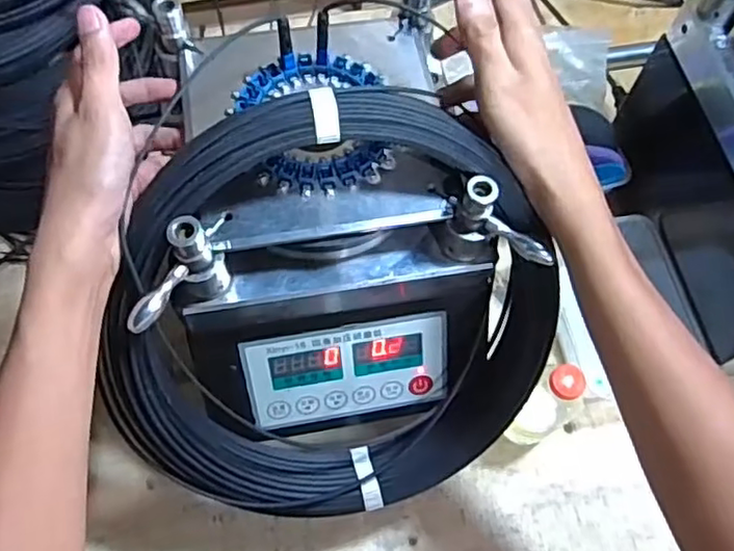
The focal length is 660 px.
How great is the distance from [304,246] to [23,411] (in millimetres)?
180

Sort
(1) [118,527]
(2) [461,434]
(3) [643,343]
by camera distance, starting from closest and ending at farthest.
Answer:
(3) [643,343]
(2) [461,434]
(1) [118,527]

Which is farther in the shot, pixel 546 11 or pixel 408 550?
pixel 546 11

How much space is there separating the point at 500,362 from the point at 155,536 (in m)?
0.340

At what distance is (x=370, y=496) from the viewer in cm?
49.3

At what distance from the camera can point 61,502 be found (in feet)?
1.093

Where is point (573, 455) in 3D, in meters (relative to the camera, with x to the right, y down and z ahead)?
(0.196, 0.171, 0.623)

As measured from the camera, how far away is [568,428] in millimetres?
635

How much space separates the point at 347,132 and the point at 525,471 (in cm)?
39.0

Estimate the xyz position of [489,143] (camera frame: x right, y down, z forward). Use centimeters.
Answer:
(7.4, -7.9, 39.7)

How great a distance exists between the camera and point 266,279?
432 mm

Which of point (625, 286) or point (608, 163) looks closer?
point (625, 286)

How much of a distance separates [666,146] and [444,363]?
1.084 ft

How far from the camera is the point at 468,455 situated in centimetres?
50.2

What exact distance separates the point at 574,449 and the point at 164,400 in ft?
1.280

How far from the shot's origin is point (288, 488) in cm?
48.8

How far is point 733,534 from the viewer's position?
1.127 feet

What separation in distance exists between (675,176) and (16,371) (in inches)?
23.16

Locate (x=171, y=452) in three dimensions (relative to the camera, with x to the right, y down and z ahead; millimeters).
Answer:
(-132, 119, 442)

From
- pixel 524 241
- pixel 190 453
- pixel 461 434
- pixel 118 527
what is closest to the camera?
pixel 524 241

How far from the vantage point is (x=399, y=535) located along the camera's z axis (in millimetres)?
587

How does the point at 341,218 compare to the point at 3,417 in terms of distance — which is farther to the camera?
the point at 341,218

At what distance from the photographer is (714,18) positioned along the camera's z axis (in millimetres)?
540
